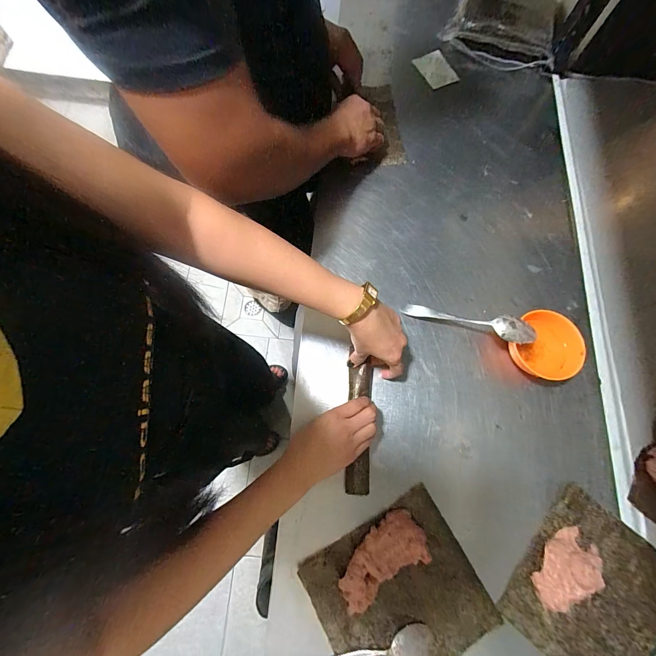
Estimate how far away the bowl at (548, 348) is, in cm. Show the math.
Edge pixels: (507, 346), (586, 346)
Physical size parallel to the image plane: about 12.2 cm
Size in the image = 586 - 507 = 79 px
Focal length: about 310 px
Distance = focal length * physical size / size in the image = 310 * 12.2 / 79 = 47.9 cm
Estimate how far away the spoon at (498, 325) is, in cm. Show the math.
Edge pixels: (406, 305), (536, 339)
Physical size parallel to the image plane: about 21.1 cm
Size in the image = sqrt((536 - 406)^2 + (339 - 305)^2) = 134 px
Distance = focal length * physical size / size in the image = 310 * 21.1 / 134 = 48.8 cm
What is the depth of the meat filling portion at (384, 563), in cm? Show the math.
Edge pixels: (339, 590), (421, 528)
Physical size parallel to the image plane: about 13.3 cm
Size in the image = sqrt((421 - 339)^2 + (590 - 528)^2) = 103 px
Distance = focal length * physical size / size in the image = 310 * 13.3 / 103 = 40.0 cm
